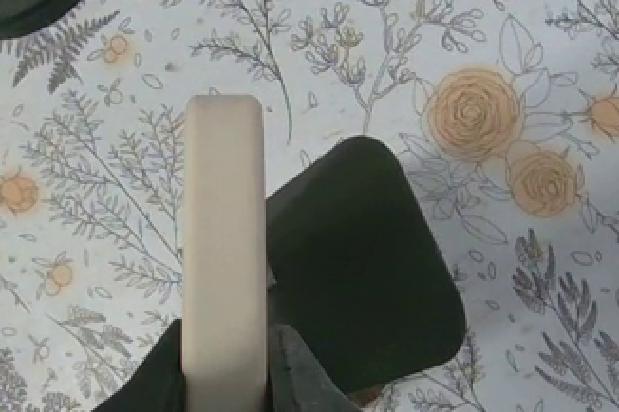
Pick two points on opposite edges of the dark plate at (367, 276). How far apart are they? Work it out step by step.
Physical size ~ 6.4 cm
Edges: (307, 170), (400, 376)
Size in the image = sqrt((400 - 307)**2 + (376 - 170)**2) = 226 px
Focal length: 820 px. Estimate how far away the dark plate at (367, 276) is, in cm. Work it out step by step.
Distance from the camera = focal length * physical size / size in the image = 820 * 6.4 / 226 = 23.2 cm
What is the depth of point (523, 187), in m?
0.341
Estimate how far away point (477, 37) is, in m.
0.348
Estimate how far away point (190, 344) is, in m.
0.118
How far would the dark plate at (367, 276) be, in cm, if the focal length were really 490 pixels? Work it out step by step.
Distance from the camera = focal length * physical size / size in the image = 490 * 6.4 / 226 = 13.9 cm
